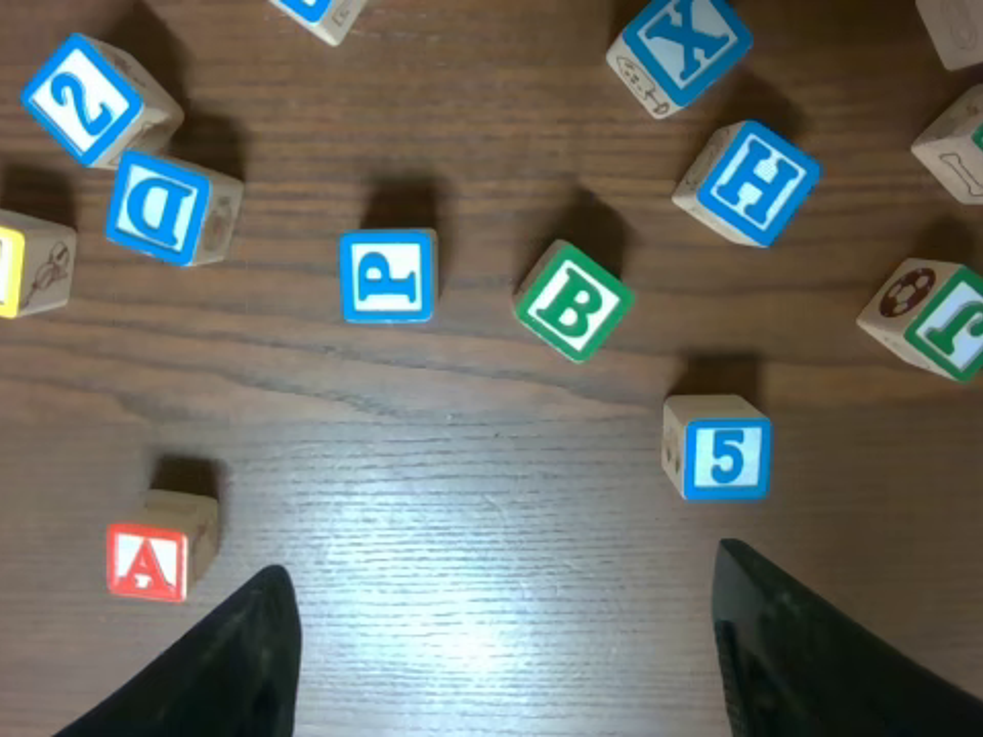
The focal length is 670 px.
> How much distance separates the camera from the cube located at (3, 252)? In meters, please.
Approximately 0.218 m.
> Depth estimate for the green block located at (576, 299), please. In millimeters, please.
The camera is 220 mm from the green block located at (576, 299).
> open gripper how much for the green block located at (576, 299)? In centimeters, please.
Around 3.2 cm, I'd say.
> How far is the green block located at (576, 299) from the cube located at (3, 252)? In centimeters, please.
~19.0 cm
